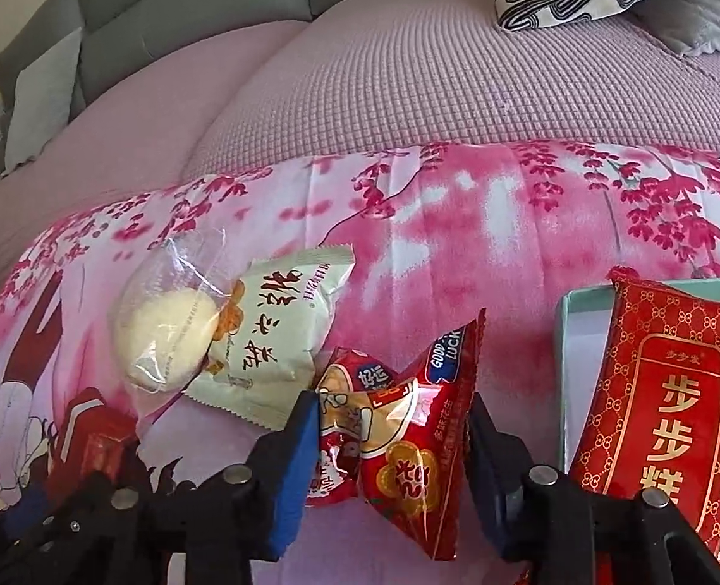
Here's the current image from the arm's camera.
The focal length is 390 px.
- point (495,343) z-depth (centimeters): 14.9
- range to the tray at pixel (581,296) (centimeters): 12.0
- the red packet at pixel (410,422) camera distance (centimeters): 10.1
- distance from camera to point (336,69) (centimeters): 32.6
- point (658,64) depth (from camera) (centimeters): 21.1
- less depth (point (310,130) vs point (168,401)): point (168,401)
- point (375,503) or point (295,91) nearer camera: point (375,503)
